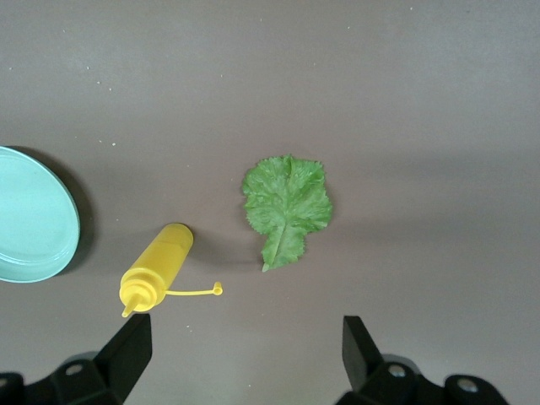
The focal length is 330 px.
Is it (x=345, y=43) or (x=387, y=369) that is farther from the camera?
(x=345, y=43)

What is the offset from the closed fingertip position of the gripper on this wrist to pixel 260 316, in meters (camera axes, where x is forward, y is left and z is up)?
(0.344, 0.008, -0.116)

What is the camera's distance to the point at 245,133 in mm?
421

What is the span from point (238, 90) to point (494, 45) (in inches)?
12.17

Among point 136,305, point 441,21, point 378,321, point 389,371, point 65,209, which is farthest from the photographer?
point 378,321

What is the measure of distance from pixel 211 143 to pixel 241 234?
13.5 cm

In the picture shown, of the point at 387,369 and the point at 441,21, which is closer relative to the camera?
the point at 387,369

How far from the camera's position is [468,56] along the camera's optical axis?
0.387 meters

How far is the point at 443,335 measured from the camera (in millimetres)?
510

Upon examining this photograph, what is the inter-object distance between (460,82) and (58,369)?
1.523 feet

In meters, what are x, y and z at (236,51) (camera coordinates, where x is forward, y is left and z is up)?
(0.391, 0.043, 0.184)

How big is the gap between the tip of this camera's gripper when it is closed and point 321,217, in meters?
0.295

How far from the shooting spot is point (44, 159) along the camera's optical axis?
1.437 feet

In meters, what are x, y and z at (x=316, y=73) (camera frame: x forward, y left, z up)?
(0.397, -0.054, 0.159)

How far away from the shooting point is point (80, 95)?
0.411 metres

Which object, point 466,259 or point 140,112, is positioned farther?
point 466,259

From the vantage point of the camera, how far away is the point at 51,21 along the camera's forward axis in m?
0.386

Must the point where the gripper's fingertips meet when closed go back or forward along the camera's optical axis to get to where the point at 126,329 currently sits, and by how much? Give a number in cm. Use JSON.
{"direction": "back", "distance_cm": 3.2}

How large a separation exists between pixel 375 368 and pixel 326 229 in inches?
13.85

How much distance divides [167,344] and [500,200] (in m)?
0.543

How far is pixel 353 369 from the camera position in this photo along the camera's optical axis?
12.9 cm

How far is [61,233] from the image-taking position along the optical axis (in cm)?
46.2

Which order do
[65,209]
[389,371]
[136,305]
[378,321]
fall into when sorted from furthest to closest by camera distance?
[378,321], [65,209], [136,305], [389,371]

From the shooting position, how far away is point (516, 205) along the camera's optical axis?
442 mm

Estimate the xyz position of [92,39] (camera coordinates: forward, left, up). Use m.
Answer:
(0.391, 0.217, 0.199)

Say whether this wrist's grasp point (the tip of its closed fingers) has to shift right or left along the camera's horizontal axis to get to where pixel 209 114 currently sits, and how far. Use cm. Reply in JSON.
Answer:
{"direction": "left", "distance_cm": 6.9}

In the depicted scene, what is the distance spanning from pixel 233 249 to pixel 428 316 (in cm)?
31.8
